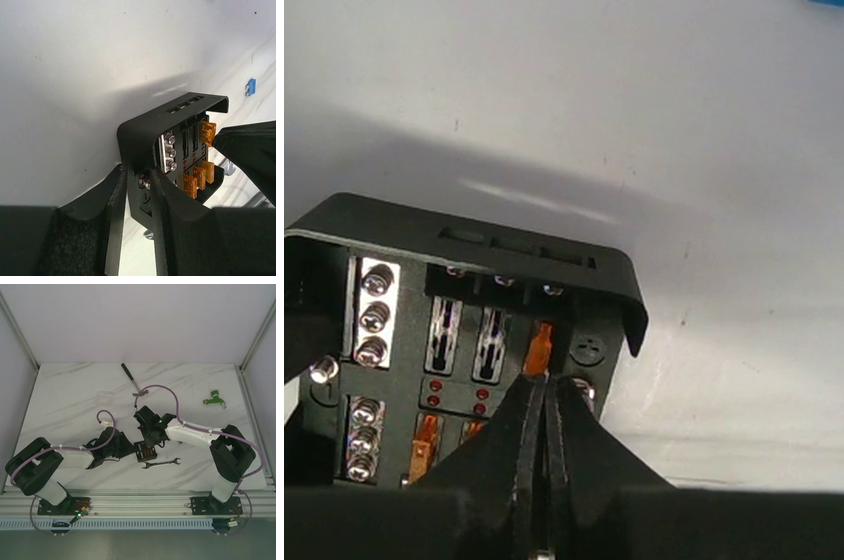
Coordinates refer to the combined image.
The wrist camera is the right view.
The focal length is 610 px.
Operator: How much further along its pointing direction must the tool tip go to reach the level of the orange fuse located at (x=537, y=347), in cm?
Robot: 1.0cm
